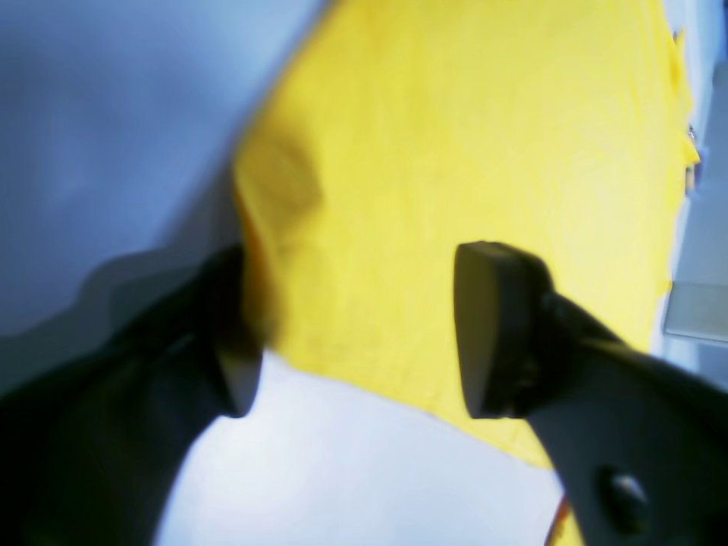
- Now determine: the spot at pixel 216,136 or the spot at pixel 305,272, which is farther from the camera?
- the spot at pixel 305,272
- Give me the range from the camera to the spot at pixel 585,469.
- about 2.9 inches
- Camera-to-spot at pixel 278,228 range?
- about 4.4 inches
